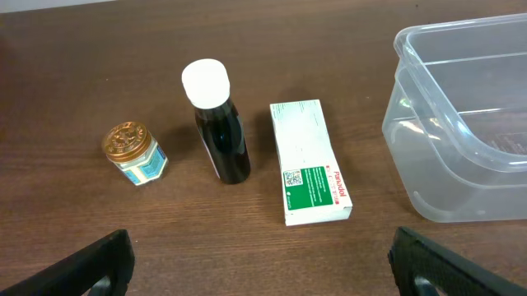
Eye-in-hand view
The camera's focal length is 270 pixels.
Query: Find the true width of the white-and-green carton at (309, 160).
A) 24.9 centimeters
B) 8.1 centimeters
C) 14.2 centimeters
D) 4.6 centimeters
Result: D) 4.6 centimeters
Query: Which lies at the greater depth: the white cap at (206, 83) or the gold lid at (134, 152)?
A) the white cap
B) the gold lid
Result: B) the gold lid
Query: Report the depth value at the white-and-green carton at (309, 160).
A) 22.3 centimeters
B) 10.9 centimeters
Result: A) 22.3 centimeters
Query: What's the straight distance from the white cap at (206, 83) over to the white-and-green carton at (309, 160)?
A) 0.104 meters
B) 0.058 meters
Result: A) 0.104 meters
